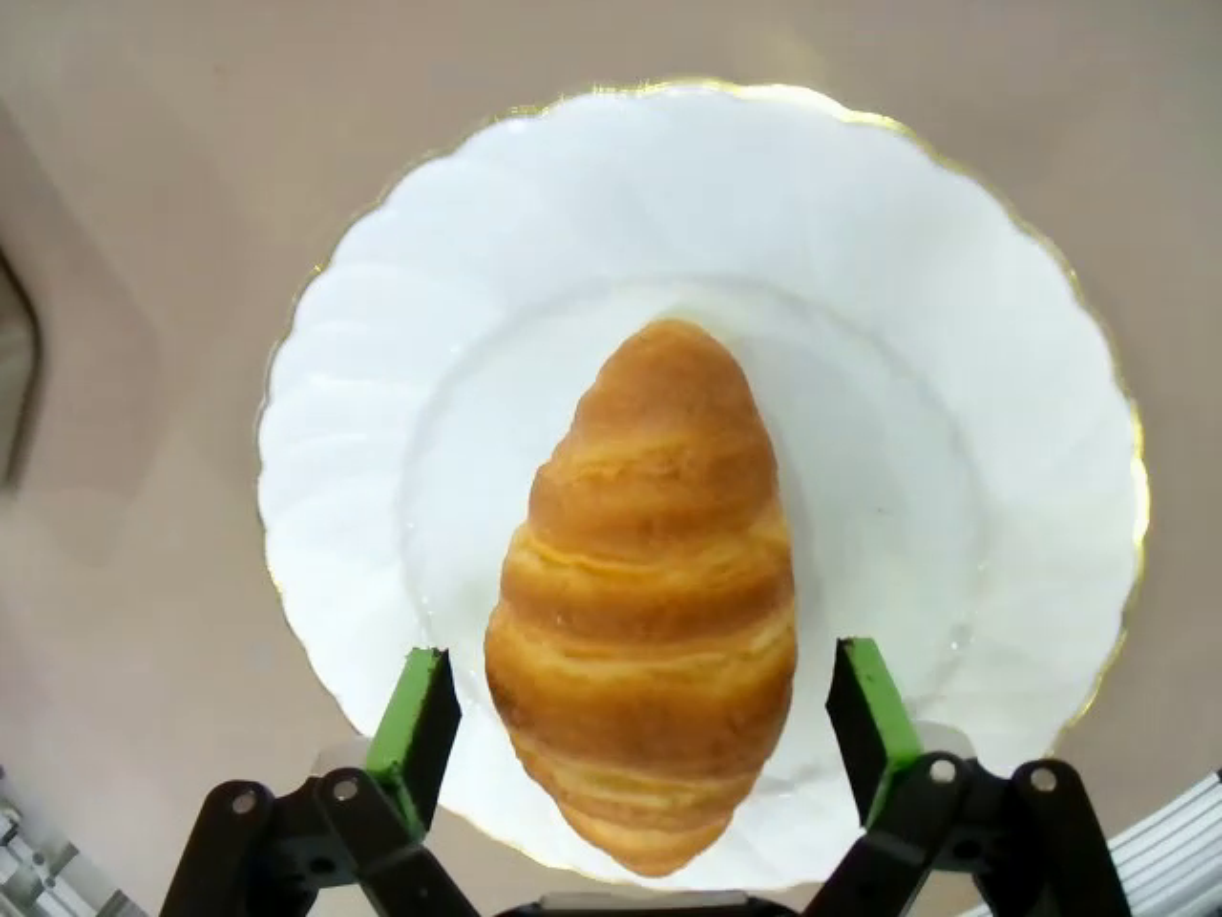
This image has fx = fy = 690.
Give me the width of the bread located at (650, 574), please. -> Just about 6.1 centimeters.
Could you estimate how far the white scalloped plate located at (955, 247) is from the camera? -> 11.4 centimeters, roughly.
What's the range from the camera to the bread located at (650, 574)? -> Somewhere near 12.4 centimeters.
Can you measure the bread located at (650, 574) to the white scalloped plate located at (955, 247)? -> It comes to 8.4 centimeters.
